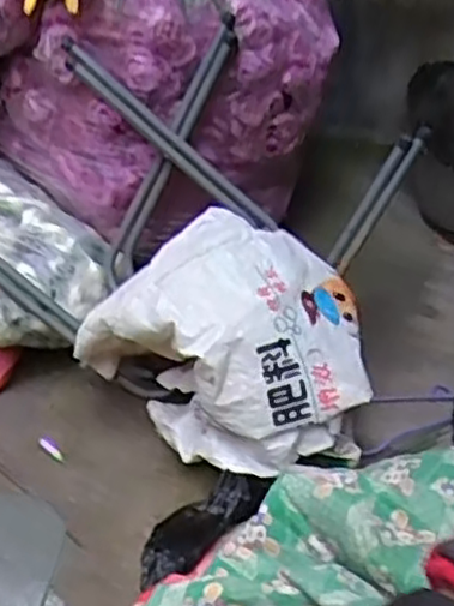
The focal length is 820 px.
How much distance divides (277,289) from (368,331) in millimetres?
337

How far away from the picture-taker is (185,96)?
120.6 cm

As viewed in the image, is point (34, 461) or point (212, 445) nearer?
point (212, 445)

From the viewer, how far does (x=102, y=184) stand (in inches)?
50.42

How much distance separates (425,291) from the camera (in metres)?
1.418

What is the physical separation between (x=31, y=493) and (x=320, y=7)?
33.78 inches

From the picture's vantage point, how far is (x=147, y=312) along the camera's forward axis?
1.006 meters

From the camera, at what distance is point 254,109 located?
4.142 feet

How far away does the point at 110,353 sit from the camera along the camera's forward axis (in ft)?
3.635

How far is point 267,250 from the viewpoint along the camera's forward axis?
1038mm

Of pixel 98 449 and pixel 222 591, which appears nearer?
pixel 222 591

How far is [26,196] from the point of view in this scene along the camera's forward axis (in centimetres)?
132.2

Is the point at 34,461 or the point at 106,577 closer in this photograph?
the point at 106,577

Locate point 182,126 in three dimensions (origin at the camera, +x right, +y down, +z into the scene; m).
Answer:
(-0.065, -0.253, 1.230)

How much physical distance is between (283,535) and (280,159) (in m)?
0.646

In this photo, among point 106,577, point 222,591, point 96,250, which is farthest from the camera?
point 96,250

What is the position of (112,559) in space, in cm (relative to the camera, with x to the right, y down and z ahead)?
(-14.5, 32.3, 100.5)

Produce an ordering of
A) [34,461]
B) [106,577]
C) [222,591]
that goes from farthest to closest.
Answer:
[34,461]
[106,577]
[222,591]

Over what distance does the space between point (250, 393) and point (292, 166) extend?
1.646 feet

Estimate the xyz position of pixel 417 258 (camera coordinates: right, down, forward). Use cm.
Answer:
(33.4, -7.5, 147.3)

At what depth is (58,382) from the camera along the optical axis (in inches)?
48.28

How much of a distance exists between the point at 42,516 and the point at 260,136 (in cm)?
63.8

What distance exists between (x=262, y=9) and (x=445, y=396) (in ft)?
2.004
